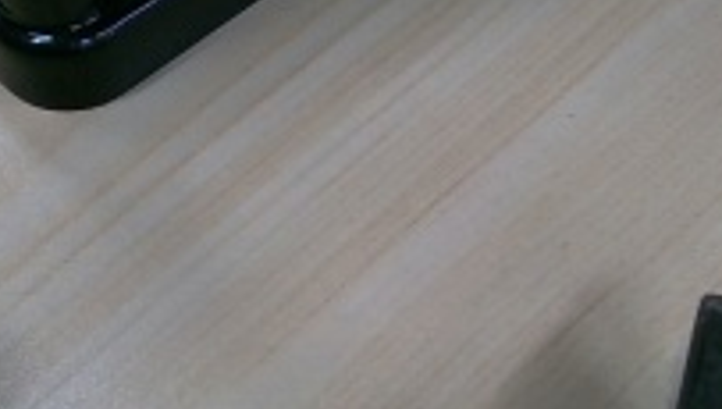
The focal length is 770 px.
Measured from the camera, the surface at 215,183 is 113 millimetres away.
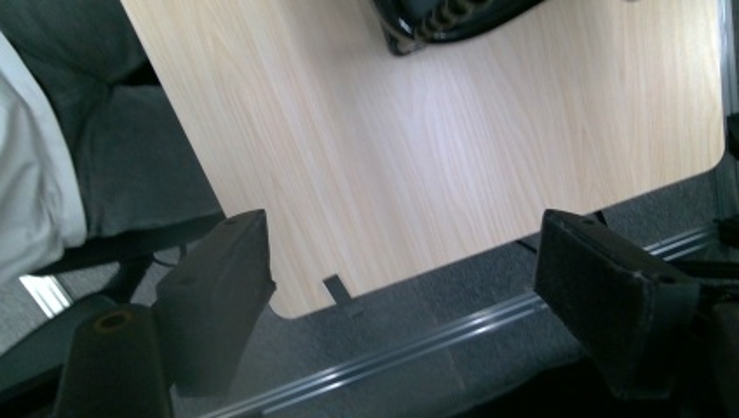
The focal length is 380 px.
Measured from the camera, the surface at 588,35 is 410 millimetres away.
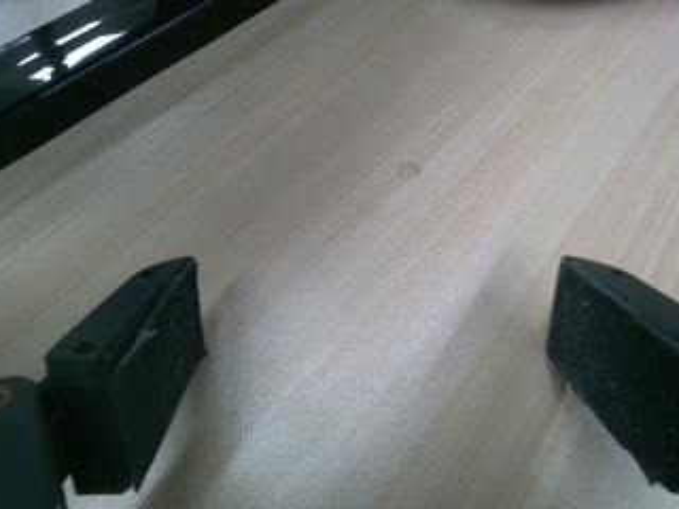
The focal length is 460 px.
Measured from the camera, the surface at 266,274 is 111 millimetres away.
